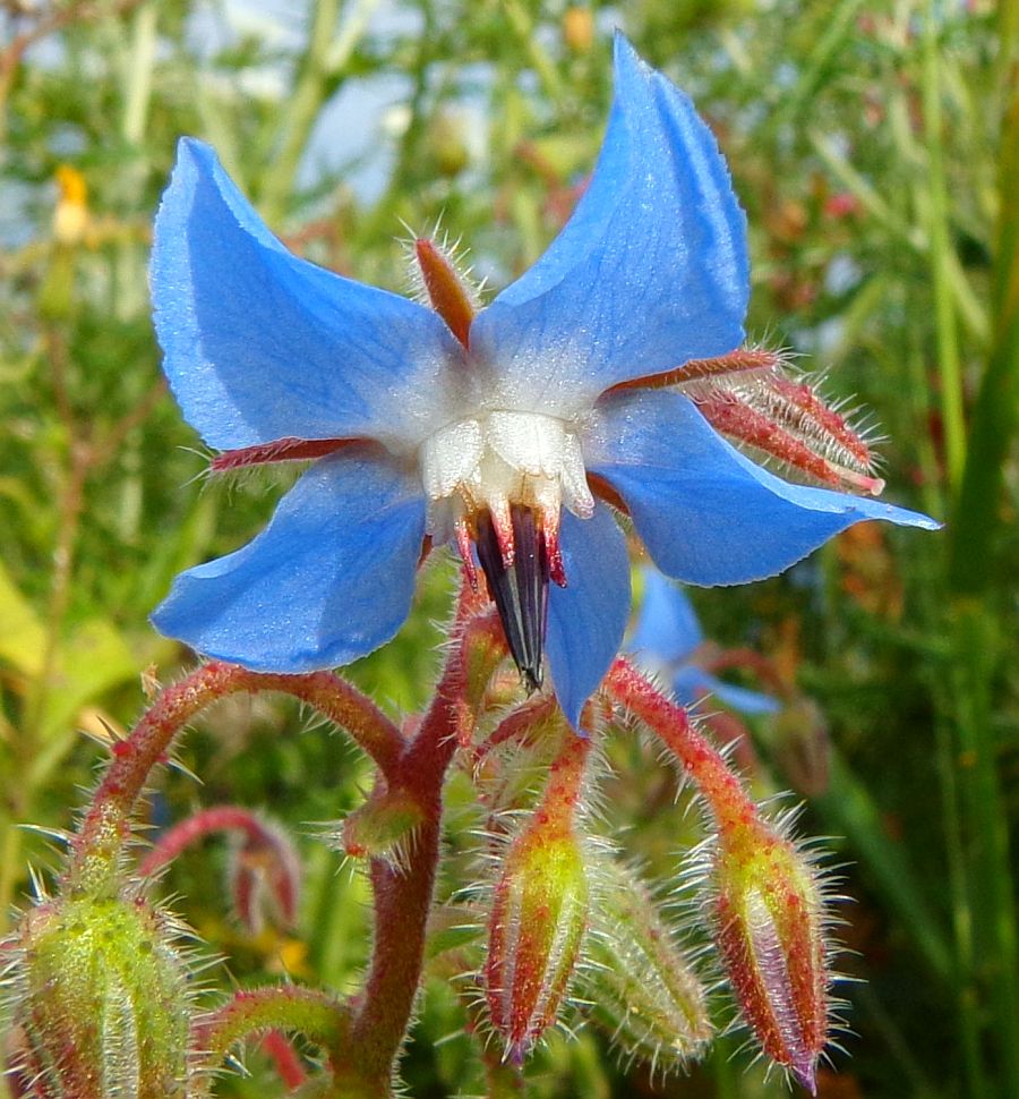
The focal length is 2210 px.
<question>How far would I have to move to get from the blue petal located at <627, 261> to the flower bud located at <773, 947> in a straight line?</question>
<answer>0.022 m</answer>
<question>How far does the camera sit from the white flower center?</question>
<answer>0.073 m</answer>
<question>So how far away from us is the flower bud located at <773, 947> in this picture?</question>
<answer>0.071 m</answer>
